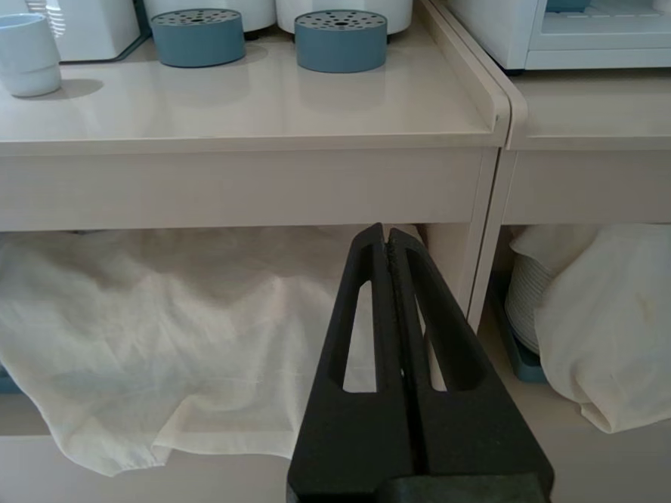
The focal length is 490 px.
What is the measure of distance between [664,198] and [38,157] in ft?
2.080

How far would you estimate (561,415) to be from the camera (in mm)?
780

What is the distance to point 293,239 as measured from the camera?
0.790 meters

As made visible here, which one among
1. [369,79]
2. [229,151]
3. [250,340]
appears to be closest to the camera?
[229,151]

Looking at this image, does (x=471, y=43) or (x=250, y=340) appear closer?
(x=471, y=43)

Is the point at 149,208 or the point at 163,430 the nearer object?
the point at 149,208

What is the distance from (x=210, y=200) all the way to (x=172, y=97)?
0.468 feet

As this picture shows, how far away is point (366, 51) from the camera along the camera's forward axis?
24.02 inches

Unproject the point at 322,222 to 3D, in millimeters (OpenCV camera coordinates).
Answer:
(-14, -32, 527)

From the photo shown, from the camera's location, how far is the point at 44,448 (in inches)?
31.37

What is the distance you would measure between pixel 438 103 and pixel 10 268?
72.2 cm

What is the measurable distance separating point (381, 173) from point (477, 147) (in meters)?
0.095

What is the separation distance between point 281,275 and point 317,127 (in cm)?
30.5

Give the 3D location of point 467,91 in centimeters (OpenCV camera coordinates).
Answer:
(14.6, -17.7, 53.8)

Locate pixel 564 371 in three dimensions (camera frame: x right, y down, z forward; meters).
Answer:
(0.371, 0.195, 0.775)

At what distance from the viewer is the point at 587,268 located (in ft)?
2.258

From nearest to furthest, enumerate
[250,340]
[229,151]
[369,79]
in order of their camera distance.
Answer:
[229,151] < [369,79] < [250,340]

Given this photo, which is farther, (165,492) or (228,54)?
(165,492)

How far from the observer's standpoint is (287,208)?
513mm

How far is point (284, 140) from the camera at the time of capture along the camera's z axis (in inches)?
18.30

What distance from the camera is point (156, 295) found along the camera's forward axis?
74.0cm

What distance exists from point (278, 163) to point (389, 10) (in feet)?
1.191

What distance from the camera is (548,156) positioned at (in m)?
0.474
